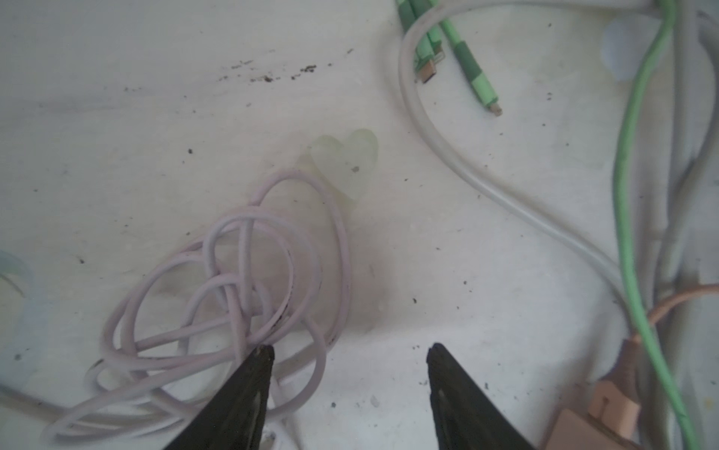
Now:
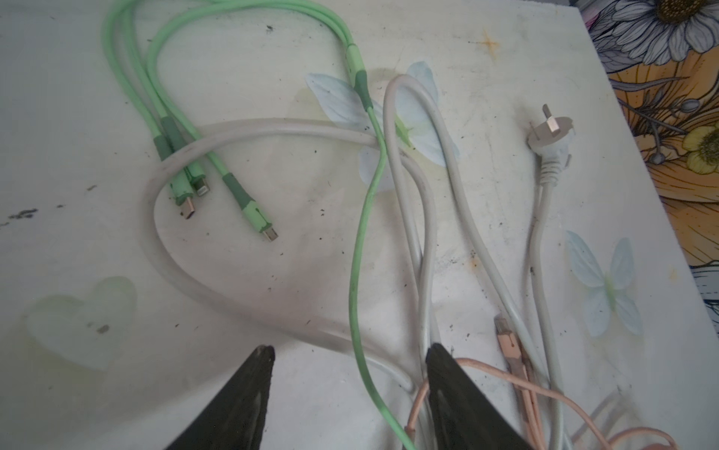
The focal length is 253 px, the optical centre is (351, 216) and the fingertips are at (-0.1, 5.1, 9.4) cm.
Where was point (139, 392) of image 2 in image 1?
[377, 225]
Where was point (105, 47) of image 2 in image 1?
out of view
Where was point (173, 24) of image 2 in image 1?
out of view
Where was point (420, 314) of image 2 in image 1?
[668, 229]
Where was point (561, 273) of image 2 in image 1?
out of view
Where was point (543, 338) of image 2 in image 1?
out of view
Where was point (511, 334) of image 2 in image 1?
out of view
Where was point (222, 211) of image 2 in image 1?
[448, 83]
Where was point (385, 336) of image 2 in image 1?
[606, 245]
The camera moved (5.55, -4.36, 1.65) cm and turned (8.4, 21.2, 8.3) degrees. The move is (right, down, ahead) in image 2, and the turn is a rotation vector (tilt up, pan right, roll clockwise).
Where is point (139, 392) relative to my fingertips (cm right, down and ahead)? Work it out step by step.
In image 1: (377, 225)
Lens distortion: small
Corrected for the turn = (377, 225) rotated by (-8.4, -21.2, -8.3) degrees = (285, 267)
Parallax in x = 285 - 139 = 146 px
Pixels from centre = 285 - 351 = -66 px
Depth = (focal length * move right - pixels from centre * move ahead) / parallax = (253 * 5.55 - (-66) * 1.65) / 146 = (1404.15 - (-108.9)) / 146 = 1513.05 / 146 = 10.4 cm
Right of the camera: about -8.7 cm
Down from the camera: about 6.8 cm
Offset = (right, down, depth) - fingertips = (-8.7, 6.8, 10.4) - (-0.1, 5.1, 9.4) = (-8.6, 1.7, 1.0) cm
Between the fingers? no
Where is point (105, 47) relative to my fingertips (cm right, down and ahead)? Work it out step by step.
In image 1: out of view, so can't triangulate
Depth: about 12.2 cm
Right of the camera: about -11.9 cm
Down from the camera: about -7.6 cm
Offset = (right, down, depth) - fingertips = (-11.9, -7.6, 12.2) - (-0.1, 5.1, 9.4) = (-11.8, -12.7, 2.8) cm
Between the fingers? no
